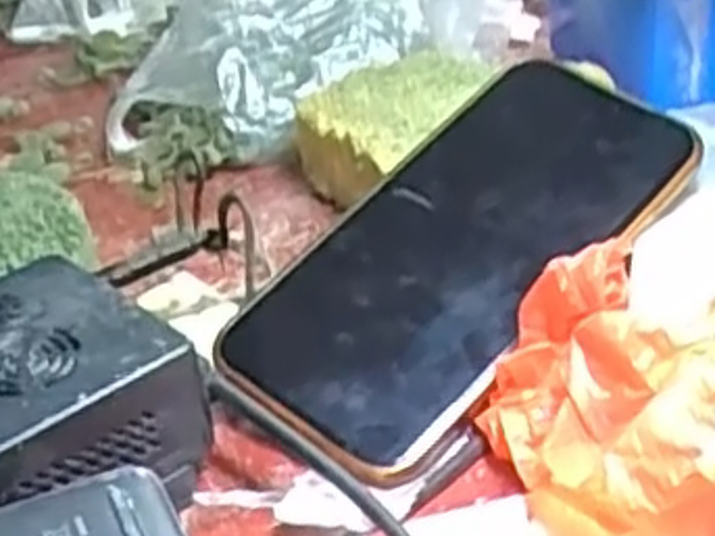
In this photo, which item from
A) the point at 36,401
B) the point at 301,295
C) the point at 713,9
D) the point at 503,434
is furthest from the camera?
the point at 713,9

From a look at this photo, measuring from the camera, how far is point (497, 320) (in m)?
0.372

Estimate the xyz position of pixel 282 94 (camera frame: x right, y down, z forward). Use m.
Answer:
(-0.031, -0.072, 0.530)

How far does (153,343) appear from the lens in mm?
332

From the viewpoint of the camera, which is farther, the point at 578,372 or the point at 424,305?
the point at 424,305

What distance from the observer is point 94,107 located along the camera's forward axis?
609mm

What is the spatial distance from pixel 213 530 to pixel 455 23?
288 millimetres

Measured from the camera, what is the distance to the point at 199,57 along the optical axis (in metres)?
0.526

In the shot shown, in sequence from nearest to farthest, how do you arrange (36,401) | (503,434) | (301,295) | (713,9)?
(36,401), (503,434), (301,295), (713,9)

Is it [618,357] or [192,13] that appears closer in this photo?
[618,357]

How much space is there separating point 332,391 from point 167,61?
0.737 feet

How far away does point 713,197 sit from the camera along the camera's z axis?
0.424 meters

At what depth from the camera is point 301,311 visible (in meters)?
0.388

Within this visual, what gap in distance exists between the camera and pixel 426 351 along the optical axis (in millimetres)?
367

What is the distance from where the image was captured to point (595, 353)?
0.327m

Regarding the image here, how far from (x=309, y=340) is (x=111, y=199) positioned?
0.181 m

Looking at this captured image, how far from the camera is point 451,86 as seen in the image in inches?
19.11

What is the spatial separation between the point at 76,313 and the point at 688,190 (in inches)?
8.07

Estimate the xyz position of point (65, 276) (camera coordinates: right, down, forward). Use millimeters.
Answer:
(-85, 2, 367)

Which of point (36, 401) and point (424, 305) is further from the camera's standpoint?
point (424, 305)

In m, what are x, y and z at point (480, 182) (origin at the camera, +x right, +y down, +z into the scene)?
(0.040, -0.028, 0.415)

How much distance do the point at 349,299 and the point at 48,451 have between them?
0.113 meters

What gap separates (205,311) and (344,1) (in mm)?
175
